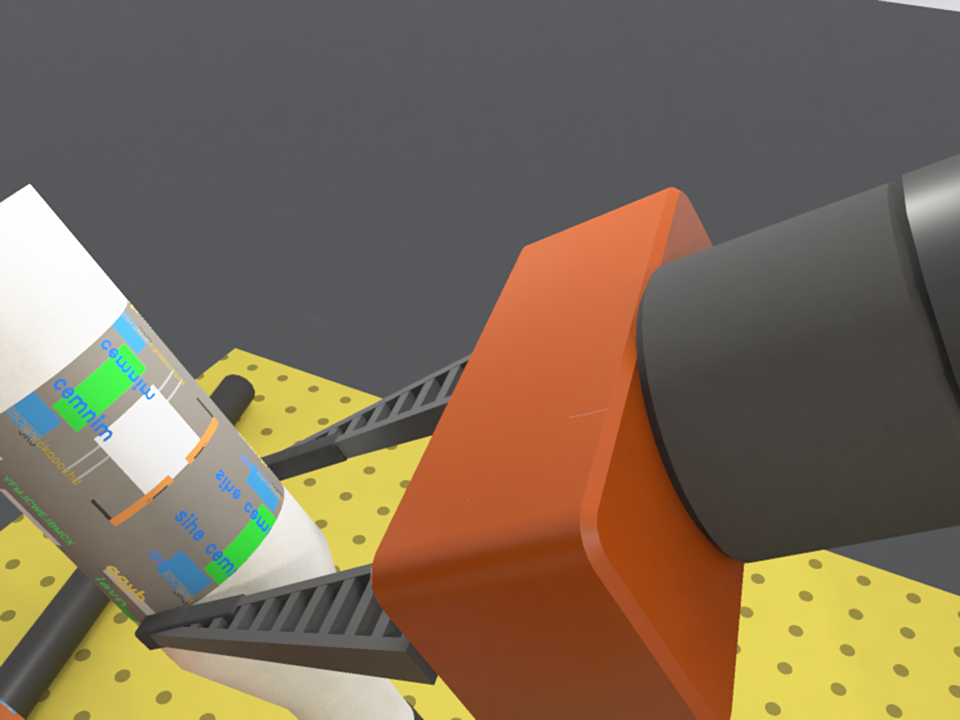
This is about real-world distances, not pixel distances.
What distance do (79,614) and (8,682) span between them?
47mm

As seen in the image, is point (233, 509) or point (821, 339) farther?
point (233, 509)

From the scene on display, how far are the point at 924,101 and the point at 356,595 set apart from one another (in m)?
3.23

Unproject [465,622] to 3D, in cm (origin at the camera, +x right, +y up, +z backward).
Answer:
(-0.3, -4.8, -17.4)

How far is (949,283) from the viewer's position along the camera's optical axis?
157 mm

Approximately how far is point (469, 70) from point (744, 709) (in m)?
2.89

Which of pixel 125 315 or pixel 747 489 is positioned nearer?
pixel 747 489

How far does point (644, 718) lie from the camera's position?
17.6cm

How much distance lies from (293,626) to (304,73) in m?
3.06

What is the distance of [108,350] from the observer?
253 mm

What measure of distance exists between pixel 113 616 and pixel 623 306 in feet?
1.35

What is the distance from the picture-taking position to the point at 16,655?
0.46 meters

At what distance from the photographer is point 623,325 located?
7.93 inches

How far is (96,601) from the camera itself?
49.6 cm

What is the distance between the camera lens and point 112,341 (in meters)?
0.26

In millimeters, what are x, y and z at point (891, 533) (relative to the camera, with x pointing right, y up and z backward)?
(79, -33, -183)

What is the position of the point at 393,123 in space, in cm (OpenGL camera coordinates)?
(-24.9, 68.2, -274.7)

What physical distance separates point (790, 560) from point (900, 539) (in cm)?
100.4

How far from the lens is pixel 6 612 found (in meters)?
0.52

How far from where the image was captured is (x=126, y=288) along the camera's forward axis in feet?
6.49

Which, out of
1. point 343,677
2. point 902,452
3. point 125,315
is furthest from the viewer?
point 343,677

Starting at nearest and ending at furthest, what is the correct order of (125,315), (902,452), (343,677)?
1. (902,452)
2. (125,315)
3. (343,677)

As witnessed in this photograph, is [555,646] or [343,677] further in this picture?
[343,677]
